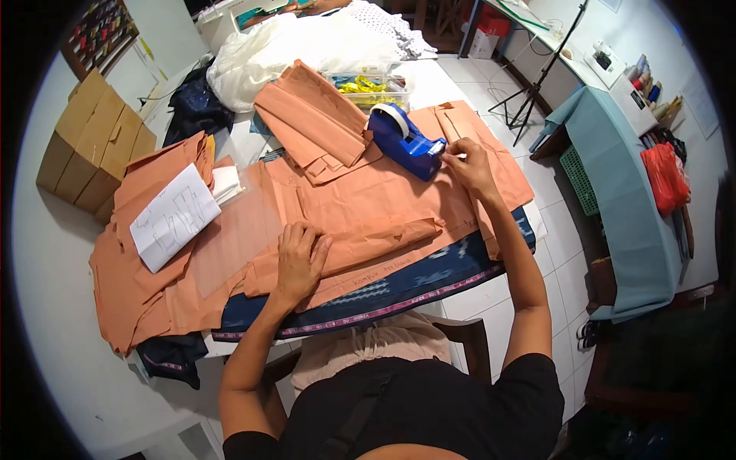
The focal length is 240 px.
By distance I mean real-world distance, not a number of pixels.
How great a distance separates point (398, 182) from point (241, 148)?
377 millimetres

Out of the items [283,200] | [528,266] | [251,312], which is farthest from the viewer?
[283,200]

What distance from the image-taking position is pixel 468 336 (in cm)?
50.1

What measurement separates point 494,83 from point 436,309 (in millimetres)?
1879

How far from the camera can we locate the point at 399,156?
0.44 metres

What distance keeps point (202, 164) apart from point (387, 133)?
16.18 inches

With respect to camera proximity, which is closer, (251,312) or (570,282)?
(251,312)

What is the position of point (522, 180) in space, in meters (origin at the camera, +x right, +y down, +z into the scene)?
(0.339, -0.113, 0.451)

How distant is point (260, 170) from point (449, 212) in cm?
39.8

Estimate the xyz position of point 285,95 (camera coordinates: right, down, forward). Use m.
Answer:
(-0.203, -0.310, 0.448)

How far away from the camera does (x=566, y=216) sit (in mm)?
1242

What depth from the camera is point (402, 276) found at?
394mm

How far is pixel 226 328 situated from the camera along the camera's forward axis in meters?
0.36

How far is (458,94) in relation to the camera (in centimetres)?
52.8

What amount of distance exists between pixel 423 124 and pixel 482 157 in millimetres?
209

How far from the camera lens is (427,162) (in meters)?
0.41

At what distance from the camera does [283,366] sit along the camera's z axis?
0.53m

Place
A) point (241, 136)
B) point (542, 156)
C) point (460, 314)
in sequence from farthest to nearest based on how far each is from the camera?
point (542, 156) > point (460, 314) > point (241, 136)

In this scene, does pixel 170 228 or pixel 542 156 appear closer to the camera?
pixel 170 228

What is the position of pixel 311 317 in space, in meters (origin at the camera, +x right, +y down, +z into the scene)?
(-0.107, 0.149, 0.374)

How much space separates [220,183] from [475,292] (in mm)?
1149

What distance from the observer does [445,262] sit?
0.40 m

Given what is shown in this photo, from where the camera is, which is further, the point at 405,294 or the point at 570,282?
the point at 570,282
